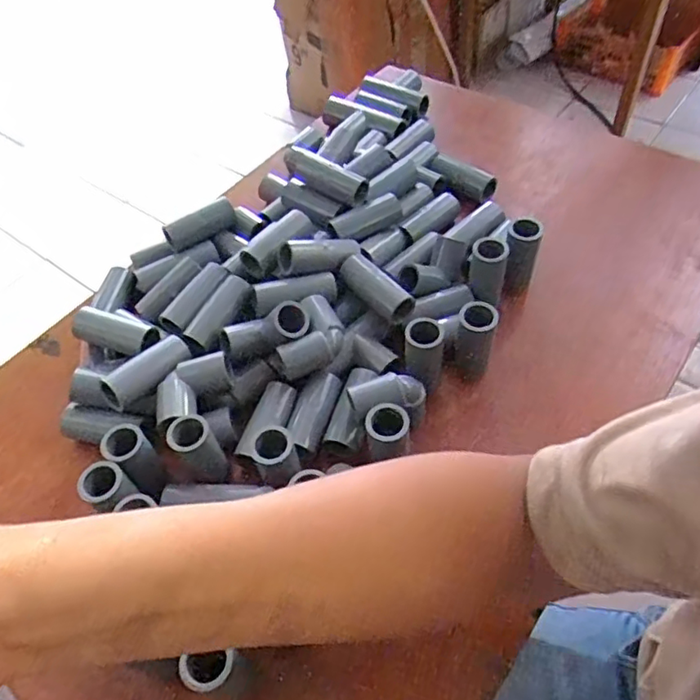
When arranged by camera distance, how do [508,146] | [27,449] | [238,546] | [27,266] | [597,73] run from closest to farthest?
[238,546]
[27,449]
[508,146]
[27,266]
[597,73]

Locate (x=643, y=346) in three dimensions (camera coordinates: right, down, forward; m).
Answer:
(0.260, -0.003, 0.535)

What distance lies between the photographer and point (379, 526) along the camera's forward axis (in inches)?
10.86

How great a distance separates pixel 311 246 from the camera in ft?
1.69

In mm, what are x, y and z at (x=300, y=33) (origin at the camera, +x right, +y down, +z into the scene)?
(-141, -907, 1725)

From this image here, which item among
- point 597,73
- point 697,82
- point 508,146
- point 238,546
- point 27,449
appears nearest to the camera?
point 238,546

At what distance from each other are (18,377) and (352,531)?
40.9cm

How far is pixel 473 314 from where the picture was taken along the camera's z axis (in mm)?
464

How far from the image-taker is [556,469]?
29.9 cm

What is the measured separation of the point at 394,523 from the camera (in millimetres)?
280

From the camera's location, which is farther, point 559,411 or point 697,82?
point 697,82

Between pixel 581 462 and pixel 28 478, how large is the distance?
0.42 meters

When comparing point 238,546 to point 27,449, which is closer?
point 238,546

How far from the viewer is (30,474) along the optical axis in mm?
485

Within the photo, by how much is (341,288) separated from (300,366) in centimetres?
9.3

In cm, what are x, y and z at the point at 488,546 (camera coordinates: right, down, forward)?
(6.9, 9.9, 30.3)

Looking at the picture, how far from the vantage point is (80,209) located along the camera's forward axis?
5.849 feet

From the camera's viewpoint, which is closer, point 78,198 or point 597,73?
point 78,198

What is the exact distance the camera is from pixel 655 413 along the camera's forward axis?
0.30m

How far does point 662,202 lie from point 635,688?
481 millimetres

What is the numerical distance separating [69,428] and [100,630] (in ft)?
1.01

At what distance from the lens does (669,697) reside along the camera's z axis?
0.40 meters

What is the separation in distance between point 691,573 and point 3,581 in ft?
0.88
